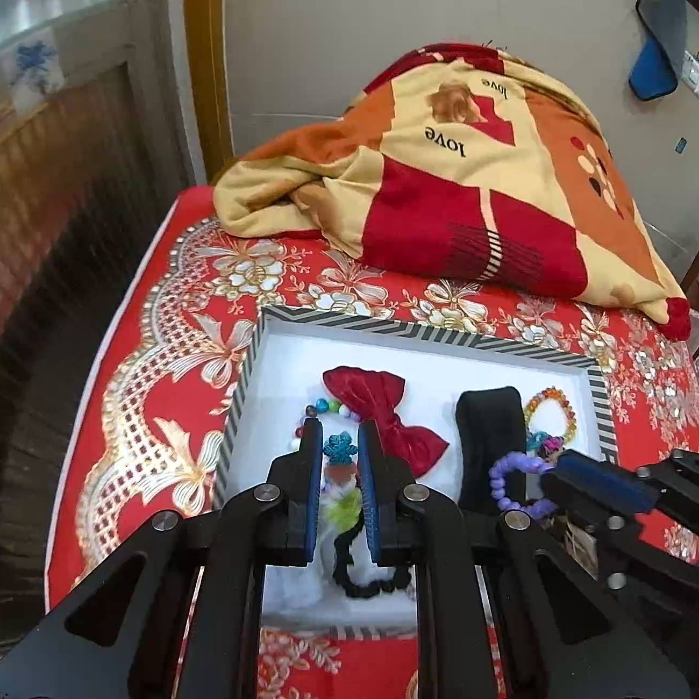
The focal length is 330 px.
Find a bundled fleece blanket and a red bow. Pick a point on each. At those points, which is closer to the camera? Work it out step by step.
Bundled fleece blanket: at (465, 166), depth ~ 32.6 cm
Red bow: at (373, 394), depth ~ 24.3 cm
Compare the depths: 24.3 < 32.6
Answer: red bow
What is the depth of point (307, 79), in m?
0.47
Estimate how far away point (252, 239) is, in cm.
33.9
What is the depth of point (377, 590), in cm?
17.9
